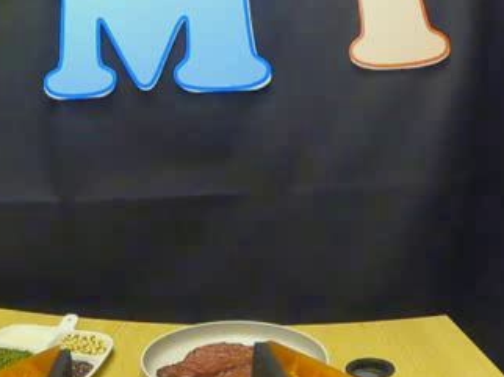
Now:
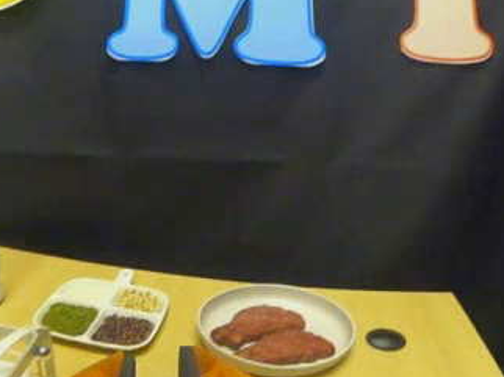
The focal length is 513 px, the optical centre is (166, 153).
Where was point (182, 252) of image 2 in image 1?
[137, 298]
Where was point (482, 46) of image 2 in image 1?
[437, 46]
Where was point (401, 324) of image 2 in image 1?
[388, 352]
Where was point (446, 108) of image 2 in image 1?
[410, 117]
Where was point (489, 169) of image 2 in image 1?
[468, 179]
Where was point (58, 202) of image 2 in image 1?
[5, 253]
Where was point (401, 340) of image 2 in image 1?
[388, 368]
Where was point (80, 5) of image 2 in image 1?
[18, 47]
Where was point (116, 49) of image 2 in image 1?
[54, 88]
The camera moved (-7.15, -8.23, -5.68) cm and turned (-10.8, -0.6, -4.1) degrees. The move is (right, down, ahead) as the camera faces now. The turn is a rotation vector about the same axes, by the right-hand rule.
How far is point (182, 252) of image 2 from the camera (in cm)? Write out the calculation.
Same point in image 1: (137, 298)
Lens distortion: too large to triangulate
Depth by eye ≈ 86.5 cm
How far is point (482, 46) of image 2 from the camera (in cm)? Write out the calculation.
Same point in image 1: (437, 46)
Lens distortion: too large to triangulate
Depth by eye ≈ 71.0 cm
